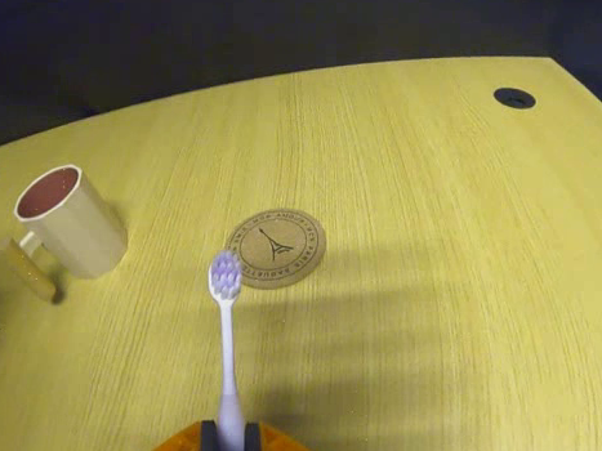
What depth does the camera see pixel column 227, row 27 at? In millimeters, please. 501 mm
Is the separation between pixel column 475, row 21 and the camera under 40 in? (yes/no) yes
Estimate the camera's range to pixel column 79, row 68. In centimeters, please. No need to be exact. 52 cm
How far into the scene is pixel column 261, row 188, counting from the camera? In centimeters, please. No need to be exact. 42 cm
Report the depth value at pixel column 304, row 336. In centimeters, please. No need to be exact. 29 cm
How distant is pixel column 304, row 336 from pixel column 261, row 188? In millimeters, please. 190 mm
